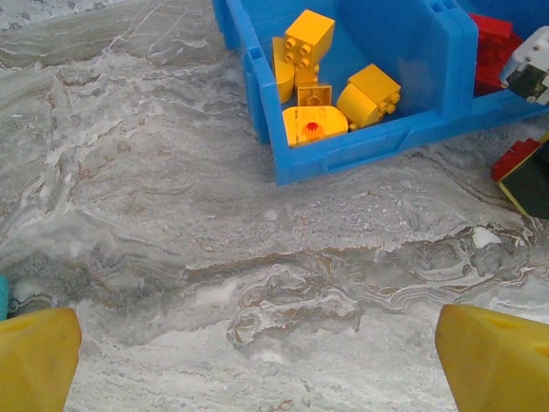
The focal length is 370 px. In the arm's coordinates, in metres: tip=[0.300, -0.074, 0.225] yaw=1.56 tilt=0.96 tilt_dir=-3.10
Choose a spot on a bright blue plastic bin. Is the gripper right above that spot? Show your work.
Bright blue plastic bin: at (398, 10)
Going straight down, the gripper lands at: (275, 373)
Error right in the picture ≈ 0.114 m
Error up in the picture ≈ 0.271 m
Picture right, in the arm's axes = (cos(yaw), sin(yaw)) = (cos(1.56), sin(1.56)) = (0.011, 1.000)
Picture up, in the arm's axes = (-sin(yaw), cos(yaw)) = (-1.000, 0.011)
Move = error right · picture right + error up · picture up = 0.114 · (0.011, 1.000) + 0.271 · (-1.000, 0.011) = (-0.270, 0.117) m
Target = tip + move = (0.300, -0.074) + (-0.270, 0.117) = (0.030, 0.043) m
Length of the move = √((-0.270)² + 0.117²) = 0.294 m
Lined up (within 0.02 m)? 0.294 ≥ 0.02, so no
